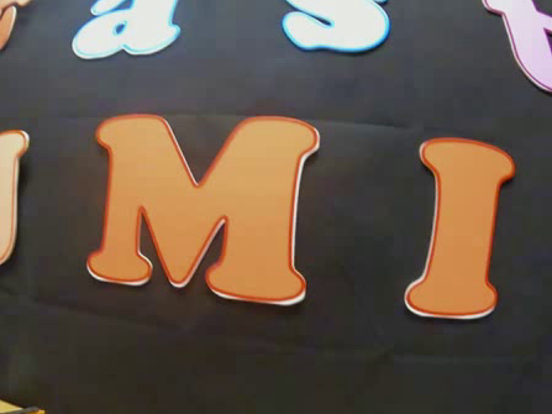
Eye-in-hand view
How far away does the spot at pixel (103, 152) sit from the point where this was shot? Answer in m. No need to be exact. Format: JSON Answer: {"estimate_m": 0.61}
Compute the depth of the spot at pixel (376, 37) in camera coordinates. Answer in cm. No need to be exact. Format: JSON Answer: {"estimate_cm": 59}
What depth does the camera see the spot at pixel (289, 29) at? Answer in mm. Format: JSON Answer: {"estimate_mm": 613}
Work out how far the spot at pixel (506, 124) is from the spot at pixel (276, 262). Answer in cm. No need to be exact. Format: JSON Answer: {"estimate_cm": 46}
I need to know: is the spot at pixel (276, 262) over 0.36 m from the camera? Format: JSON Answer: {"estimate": true}
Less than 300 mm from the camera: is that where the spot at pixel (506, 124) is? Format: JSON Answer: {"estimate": false}
